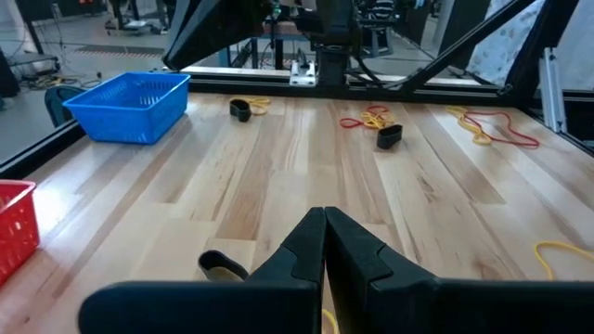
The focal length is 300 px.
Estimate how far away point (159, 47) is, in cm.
426.3
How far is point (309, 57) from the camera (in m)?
1.120
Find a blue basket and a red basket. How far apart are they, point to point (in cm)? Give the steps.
Blue basket: pixel (126, 111), depth ≈ 37.1 cm
Red basket: pixel (19, 232), depth ≈ 22.9 cm
Offset in the image plane ≈ 12.0 cm
Depth offset = 37.1 − 22.9 = 14.2 cm
Straight-line distance = √(offset in the image plane² + depth offset²) = √(12.0² + 14.2²) = 18.6 cm
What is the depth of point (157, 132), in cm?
41.1
